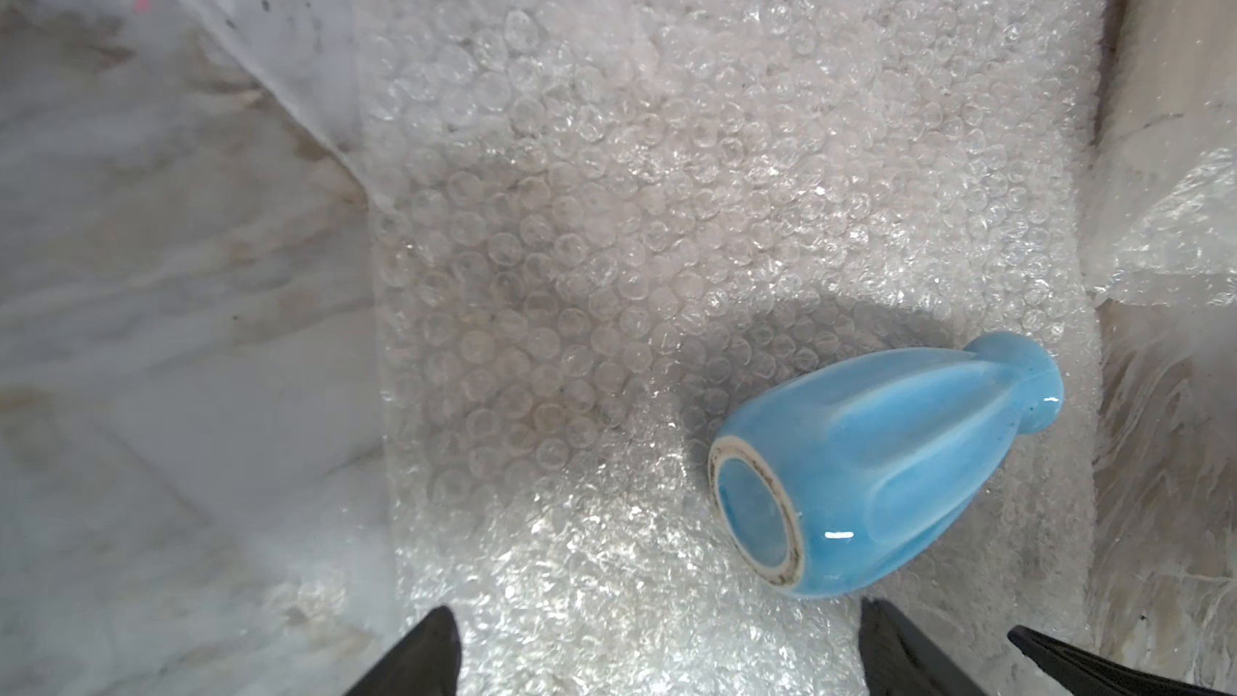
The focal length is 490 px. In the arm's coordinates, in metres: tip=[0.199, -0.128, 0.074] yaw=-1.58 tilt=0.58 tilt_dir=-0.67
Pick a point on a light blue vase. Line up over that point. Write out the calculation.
Light blue vase: at (853, 460)
Spot straight below the gripper: (594, 509)
Gap right in the picture ≈ 0.058 m
Gap up in the picture ≈ 0.021 m
Picture right, in the arm's axes = (cos(yaw), sin(yaw)) = (cos(-1.58), sin(-1.58)) = (-0.009, -1.000)
Picture up, in the arm's axes = (-sin(yaw), cos(yaw)) = (1.000, -0.009)
Move = gap right × picture right + gap up × picture up = 0.058 × (-0.009, -1.000) + 0.021 × (1.000, -0.009) = (0.020, -0.058) m
New position = tip + move = (0.199, -0.128) + (0.020, -0.058) = (0.219, -0.186) m
Length of the move = √(0.020² + (-0.058)²) = 0.061 m
Already lined up (within 0.02 m)? 0.061 ≥ 0.02, so no
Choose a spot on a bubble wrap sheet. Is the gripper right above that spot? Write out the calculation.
Bubble wrap sheet: at (728, 132)
Spot straight below the gripper: (594, 509)
Gap right in the picture ≈ 0.046 m
Gap up in the picture ≈ 0.114 m
Picture right, in the arm's axes = (cos(yaw), sin(yaw)) = (cos(-1.58), sin(-1.58)) = (-0.009, -1.000)
Picture up, in the arm's axes = (-sin(yaw), cos(yaw)) = (1.000, -0.009)
Move = gap right × picture right + gap up × picture up = 0.046 × (-0.009, -1.000) + 0.114 × (1.000, -0.009) = (0.114, -0.047) m
New position = tip + move = (0.199, -0.128) + (0.114, -0.047) = (0.313, -0.175) m
Length of the move = √(0.114² + (-0.047)²) = 0.123 m
Lined up (within 0.02 m)? 0.123 ≥ 0.02, so no
